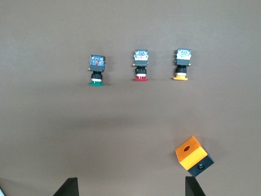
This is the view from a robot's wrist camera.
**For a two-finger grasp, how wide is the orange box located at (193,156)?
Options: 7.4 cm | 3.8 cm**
7.4 cm

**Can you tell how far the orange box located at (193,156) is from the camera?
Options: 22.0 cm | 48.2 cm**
48.2 cm

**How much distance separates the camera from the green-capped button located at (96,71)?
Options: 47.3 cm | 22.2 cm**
47.3 cm

